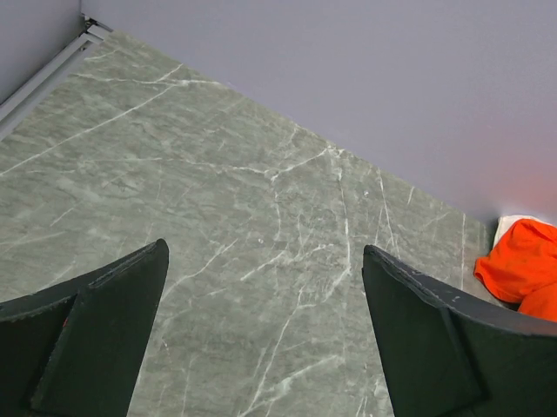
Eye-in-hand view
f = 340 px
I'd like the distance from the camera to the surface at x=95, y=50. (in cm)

50.4 cm.

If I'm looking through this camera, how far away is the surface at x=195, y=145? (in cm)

50.0 cm.

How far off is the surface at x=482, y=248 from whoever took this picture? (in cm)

71.8 cm.

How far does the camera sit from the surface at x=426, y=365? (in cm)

8.5 cm.

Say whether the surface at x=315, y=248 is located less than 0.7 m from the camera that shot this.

Yes.

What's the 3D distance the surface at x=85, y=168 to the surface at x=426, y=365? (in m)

0.426 m.

